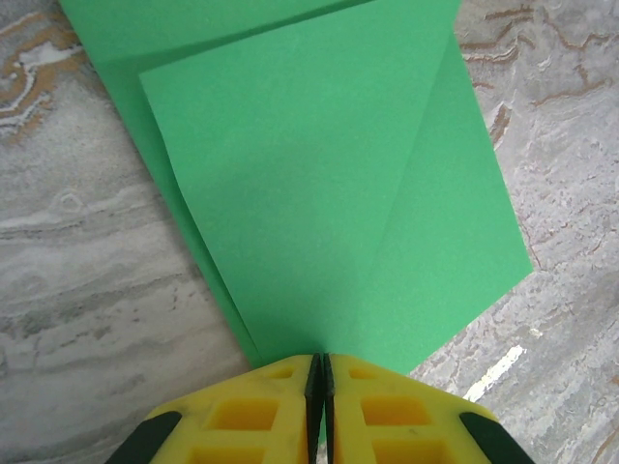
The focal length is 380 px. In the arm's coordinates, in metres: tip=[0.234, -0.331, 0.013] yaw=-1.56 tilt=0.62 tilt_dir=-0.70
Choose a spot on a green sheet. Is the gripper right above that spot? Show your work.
Green sheet: pixel (336, 183)
Where the gripper would land: (317, 373)
Error right in the image ≈ 0.004 m
Error up in the image ≈ 0.047 m
Image right, in the arm's axes = (cos(yaw), sin(yaw)) = (cos(-1.56), sin(-1.56)) = (0.011, -1.000)
Image up, in the arm's axes = (-sin(yaw), cos(yaw)) = (1.000, 0.011)
Move = error right × image right + error up × image up = 0.004 × (0.011, -1.000) + 0.047 × (1.000, 0.011) = (0.047, -0.003) m
New position = tip + move = (0.234, -0.331) + (0.047, -0.003) = (0.281, -0.334) m
Distance to move = √(0.047² + (-0.003)²) = 0.047 m
Lined up (within 0.02 m)? 0.047 ≥ 0.02, so no
